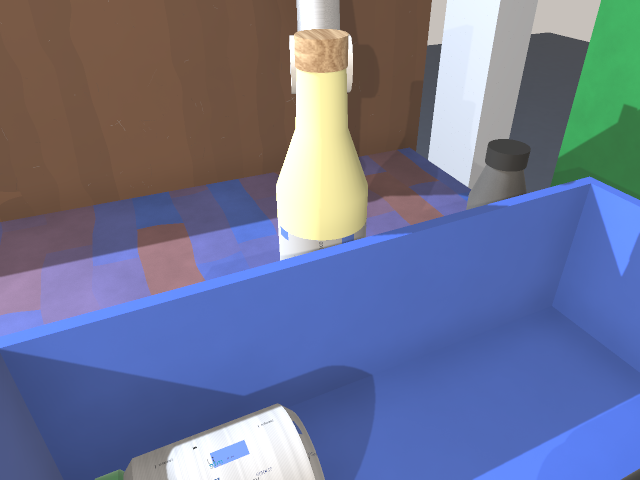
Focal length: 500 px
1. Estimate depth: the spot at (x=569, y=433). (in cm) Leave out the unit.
32.4
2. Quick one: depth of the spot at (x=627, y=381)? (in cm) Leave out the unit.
36.0
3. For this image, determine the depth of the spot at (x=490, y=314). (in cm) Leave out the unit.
39.5
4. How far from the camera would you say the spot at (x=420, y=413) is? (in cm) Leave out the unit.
33.8
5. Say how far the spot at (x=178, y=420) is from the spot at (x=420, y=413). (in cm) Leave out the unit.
15.8
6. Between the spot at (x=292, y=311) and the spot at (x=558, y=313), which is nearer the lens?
spot at (x=292, y=311)
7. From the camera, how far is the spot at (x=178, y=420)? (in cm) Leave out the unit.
30.3
